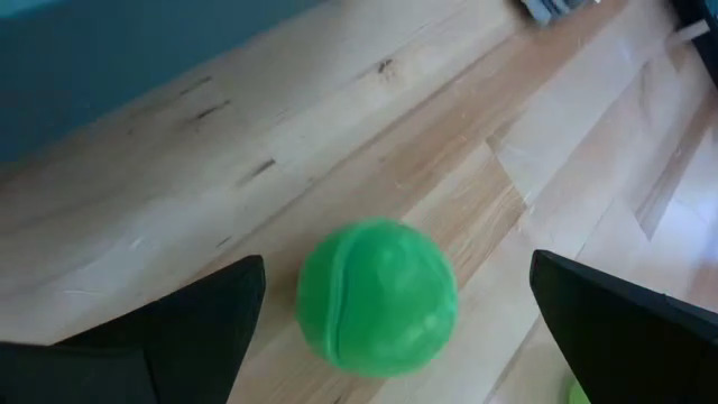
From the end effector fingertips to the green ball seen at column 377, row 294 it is 0.9 cm.
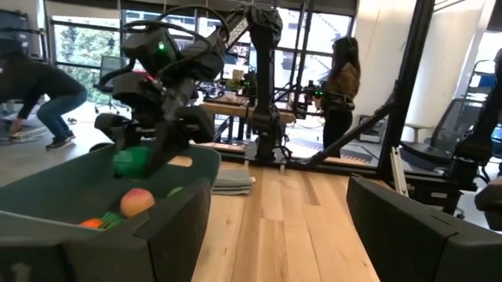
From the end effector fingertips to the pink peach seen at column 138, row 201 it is 36.4 cm.
